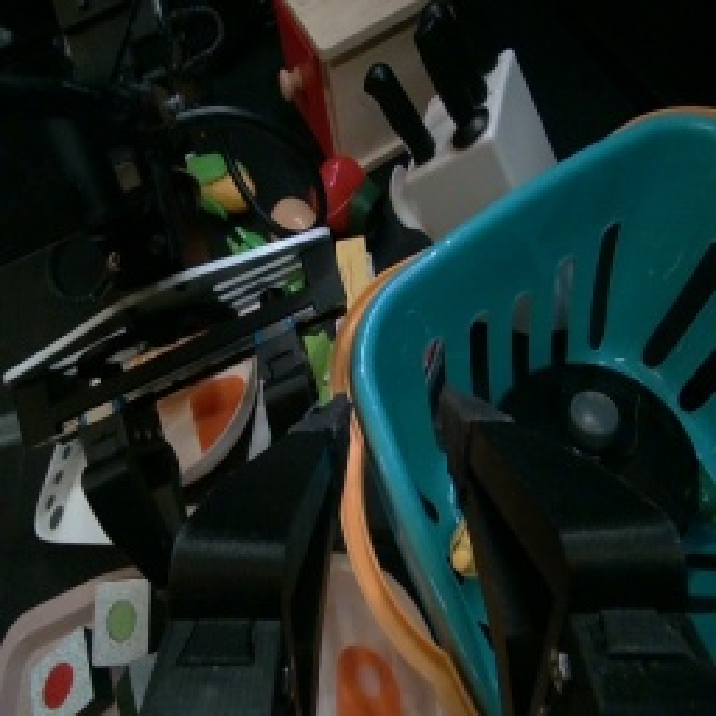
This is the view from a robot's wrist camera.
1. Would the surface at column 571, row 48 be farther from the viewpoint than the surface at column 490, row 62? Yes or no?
yes
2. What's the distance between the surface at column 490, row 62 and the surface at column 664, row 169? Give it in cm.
11.3 cm
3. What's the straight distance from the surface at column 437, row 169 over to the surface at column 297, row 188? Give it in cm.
22.3 cm
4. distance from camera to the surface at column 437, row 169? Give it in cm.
27.4 cm
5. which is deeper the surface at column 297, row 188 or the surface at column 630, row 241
the surface at column 297, row 188
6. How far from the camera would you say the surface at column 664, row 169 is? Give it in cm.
24.6 cm
